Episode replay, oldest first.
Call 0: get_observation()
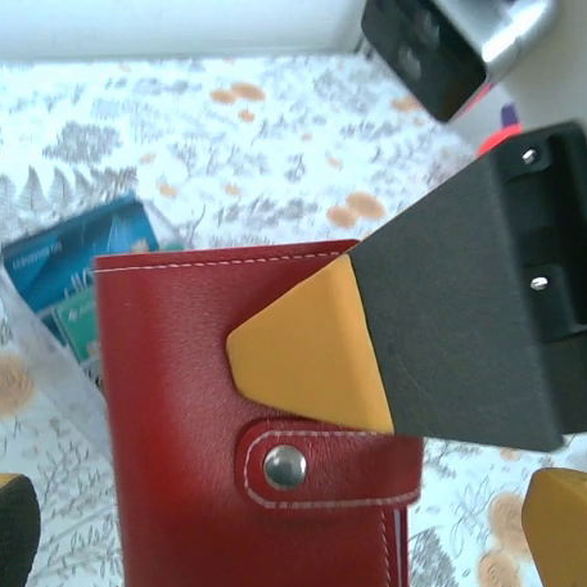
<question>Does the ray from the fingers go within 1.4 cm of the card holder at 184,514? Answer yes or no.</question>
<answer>No.</answer>
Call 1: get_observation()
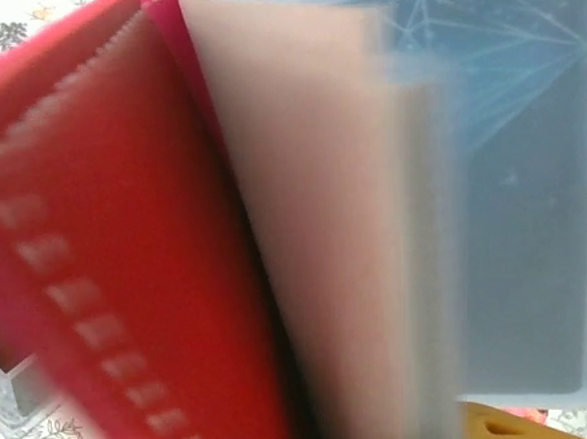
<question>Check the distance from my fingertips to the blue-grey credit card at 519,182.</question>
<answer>5.1 cm.</answer>
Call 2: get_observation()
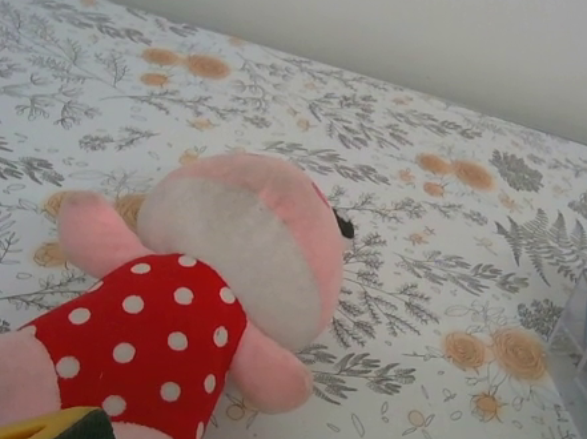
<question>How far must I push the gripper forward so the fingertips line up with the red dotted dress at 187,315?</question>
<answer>11.2 cm.</answer>
